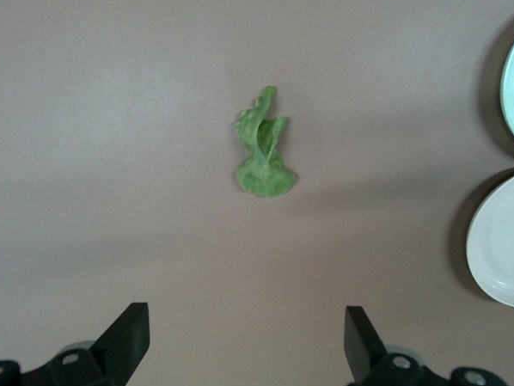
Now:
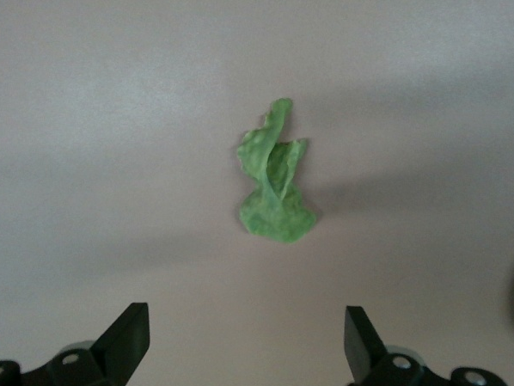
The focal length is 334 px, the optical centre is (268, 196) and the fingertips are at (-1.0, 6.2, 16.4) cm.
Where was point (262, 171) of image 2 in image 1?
[254, 138]
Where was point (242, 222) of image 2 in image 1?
[238, 181]
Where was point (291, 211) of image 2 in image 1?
[276, 170]
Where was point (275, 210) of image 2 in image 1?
[263, 167]
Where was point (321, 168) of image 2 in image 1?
[299, 141]
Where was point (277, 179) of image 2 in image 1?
[265, 145]
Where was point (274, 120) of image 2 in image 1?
[263, 102]
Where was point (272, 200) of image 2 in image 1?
[261, 160]
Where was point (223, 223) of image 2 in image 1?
[223, 184]
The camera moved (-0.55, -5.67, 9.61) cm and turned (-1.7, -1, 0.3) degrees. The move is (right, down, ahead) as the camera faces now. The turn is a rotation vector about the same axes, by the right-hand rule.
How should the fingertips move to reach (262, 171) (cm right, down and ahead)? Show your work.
In image 1: (254, 138)
Lens distortion: small
With the camera's turn undone = (254, 138) rotated by (1.7, 1, -0.3) degrees = (259, 128)
Parallax in y = 128 − 171 = -43 px
Pixels from centre = 128 − 196 = -68 px
Depth = (focal length × move down − pixels from centre × move ahead) ÷ parallax = (334 × (-5.67) − (-68) × 9.61) ÷ (-43) = (-1893.78 − (-653.48)) ÷ (-43) = -1240.3 ÷ (-43) = 28.8 cm
Right of the camera = (x − centre x) × depth ÷ focal length = (262 − 268) × 28.8 ÷ 334 = -0.5 cm
Down from the camera = (y − centre y) × depth ÷ focal length = (171 − 196) × 28.8 ÷ 334 = -2.2 cm
Offset = (right, down, depth) − fingertips = (-0.5, -2.2, 28.8) − (-1.0, 6.2, 16.4) = (0.5, -8.4, 12.4) cm
Is that point where the fingertips would close? no
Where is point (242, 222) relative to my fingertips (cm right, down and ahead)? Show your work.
In image 1: (238, 181)
Lens distortion: small
With the camera's turn undone = (238, 181) rotated by (1.7, 1, -0.3) degrees = (244, 171)
Parallax in y = 171 − 222 = -51 px
Pixels from centre = 171 − 196 = -25 px
Depth = (focal length × move down − pixels from centre × move ahead) ÷ parallax = (334 × (-5.67) − (-25) × 9.61) ÷ (-51) = (-1893.78 − (-240.25)) ÷ (-51) = -1653.53 ÷ (-51) = 32.4 cm
Right of the camera = (x − centre x) × depth ÷ focal length = (242 − 268) × 32.4 ÷ 334 = -2.5 cm
Down from the camera = (y − centre y) × depth ÷ focal length = (222 − 196) × 32.4 ÷ 334 = 2.5 cm
Offset = (right, down, depth) − fingertips = (-2.5, 2.5, 32.4) − (-1.0, 6.2, 16.4) = (-1.5, -3.7, 16.0) cm
Is that point where the fingertips would close? no
